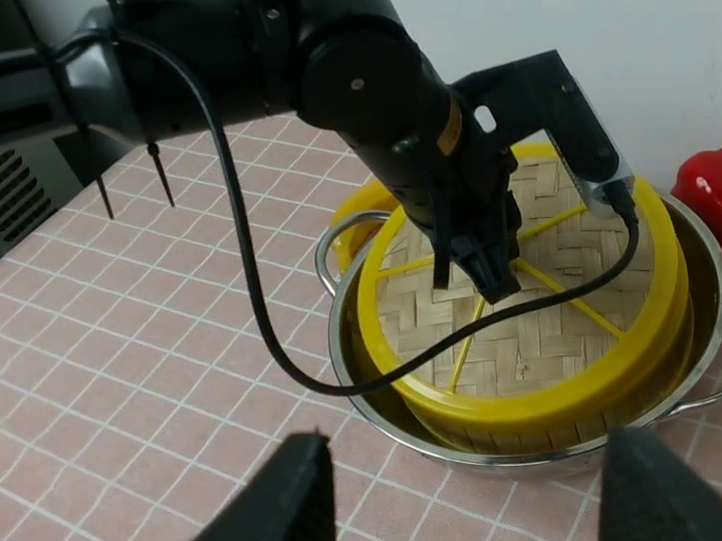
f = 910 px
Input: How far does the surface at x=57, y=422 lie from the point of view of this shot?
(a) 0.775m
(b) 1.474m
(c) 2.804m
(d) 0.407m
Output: (a)
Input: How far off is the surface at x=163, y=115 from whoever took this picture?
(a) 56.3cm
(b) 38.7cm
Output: (b)
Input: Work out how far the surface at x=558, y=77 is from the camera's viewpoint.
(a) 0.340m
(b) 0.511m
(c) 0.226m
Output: (b)
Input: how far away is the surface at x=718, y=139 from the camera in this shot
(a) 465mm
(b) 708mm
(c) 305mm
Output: (b)
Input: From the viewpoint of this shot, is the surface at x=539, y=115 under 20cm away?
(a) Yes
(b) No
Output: (b)
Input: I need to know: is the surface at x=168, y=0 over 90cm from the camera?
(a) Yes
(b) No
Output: (b)
